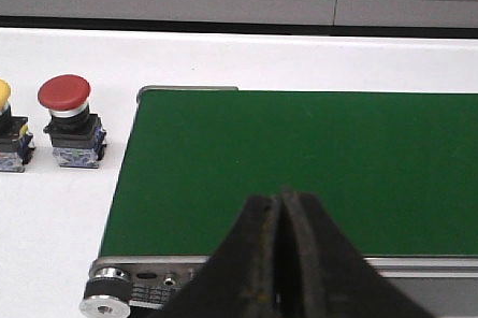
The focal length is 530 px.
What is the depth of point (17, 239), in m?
0.39
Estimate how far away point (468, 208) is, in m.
0.34
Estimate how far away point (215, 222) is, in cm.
32.8
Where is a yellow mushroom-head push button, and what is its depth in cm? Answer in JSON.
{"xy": [2, 139], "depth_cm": 41.4}
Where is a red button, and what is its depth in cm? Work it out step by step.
Location: (64, 92)
Endpoints: (39, 92), (89, 92)
Span in the image = 89 - 39 = 50 px
True span ~ 3.7 cm
Distance = focal length * true span / span in the image = 530 * 3.7 / 50 = 39.2 cm
